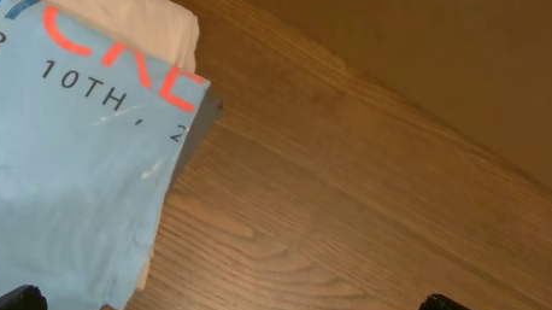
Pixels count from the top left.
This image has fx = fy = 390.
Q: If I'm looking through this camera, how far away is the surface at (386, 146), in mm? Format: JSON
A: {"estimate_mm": 484}
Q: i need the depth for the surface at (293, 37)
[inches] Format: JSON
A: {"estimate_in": 19.2}
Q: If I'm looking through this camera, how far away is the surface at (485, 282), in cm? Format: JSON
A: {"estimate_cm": 46.6}
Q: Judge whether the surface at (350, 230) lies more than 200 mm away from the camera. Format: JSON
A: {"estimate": true}
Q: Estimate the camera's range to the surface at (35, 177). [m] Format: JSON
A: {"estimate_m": 0.253}
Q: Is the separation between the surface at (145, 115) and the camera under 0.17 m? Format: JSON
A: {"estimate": false}
